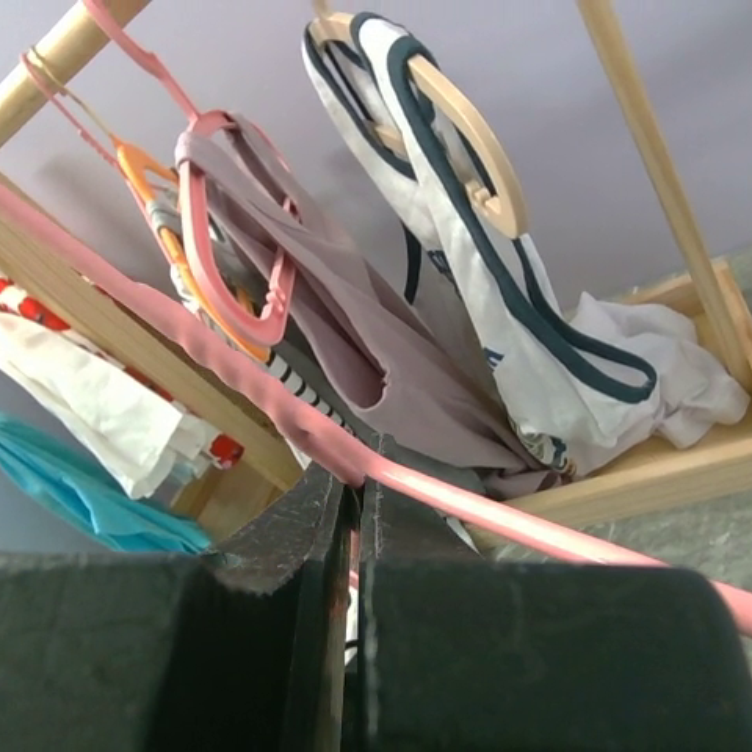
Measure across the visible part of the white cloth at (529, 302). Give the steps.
True size: about 44.4 cm
Opposite edges: (313, 81), (654, 431)
Size in the image = sqrt((654 - 313)^2 + (431 - 81)^2) = 489 px
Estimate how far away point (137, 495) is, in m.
0.599
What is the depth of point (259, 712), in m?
0.051
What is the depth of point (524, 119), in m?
0.644
